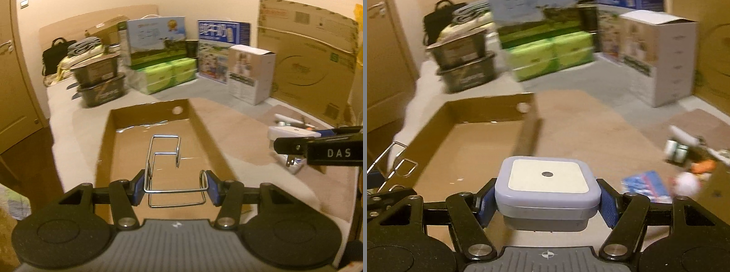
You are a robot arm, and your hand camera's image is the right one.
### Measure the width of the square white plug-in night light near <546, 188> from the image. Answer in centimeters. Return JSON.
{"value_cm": 5.1}

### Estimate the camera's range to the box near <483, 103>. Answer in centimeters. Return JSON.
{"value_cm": 48.7}

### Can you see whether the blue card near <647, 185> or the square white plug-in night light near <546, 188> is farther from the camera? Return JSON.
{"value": "blue card"}

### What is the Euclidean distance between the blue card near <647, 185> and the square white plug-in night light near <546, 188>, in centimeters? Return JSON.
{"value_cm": 21.3}

